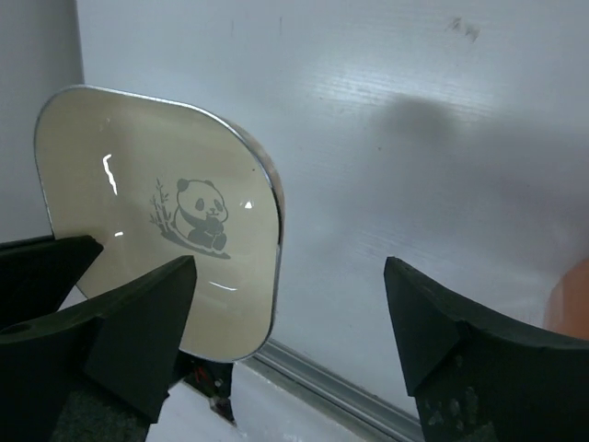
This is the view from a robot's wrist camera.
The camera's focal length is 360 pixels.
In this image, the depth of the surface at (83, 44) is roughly 53.9 cm.
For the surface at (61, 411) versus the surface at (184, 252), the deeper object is the surface at (184, 252).
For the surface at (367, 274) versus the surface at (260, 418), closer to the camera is the surface at (367, 274).
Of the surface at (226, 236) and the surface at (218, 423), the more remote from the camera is the surface at (218, 423).
